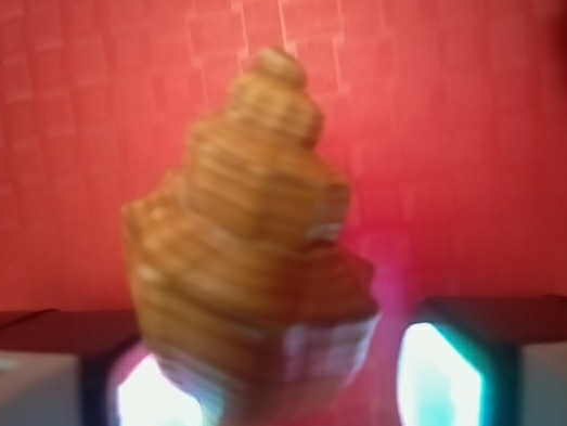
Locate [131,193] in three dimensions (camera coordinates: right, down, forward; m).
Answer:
(-0.031, -0.004, 0.073)

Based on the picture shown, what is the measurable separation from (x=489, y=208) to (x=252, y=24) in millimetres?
57

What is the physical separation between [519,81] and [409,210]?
31 millimetres

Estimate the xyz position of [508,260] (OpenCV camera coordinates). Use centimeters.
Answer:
(4.4, 0.9, 6.7)

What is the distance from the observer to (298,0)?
6.5cm

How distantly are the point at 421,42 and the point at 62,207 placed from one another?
0.080 m

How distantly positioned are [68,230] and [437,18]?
8.5 centimetres

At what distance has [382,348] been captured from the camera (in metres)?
0.072

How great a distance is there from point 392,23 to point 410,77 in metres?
0.011

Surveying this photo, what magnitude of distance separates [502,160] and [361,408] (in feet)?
0.189

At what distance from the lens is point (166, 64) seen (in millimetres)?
69

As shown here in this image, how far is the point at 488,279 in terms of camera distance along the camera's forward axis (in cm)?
6.8

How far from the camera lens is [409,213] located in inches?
2.68

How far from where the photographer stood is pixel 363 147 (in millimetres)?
68

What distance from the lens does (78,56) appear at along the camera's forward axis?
0.232 feet

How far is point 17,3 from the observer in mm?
71

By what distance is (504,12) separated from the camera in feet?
0.201

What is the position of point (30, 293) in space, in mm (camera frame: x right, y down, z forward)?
(-58, 18, 79)
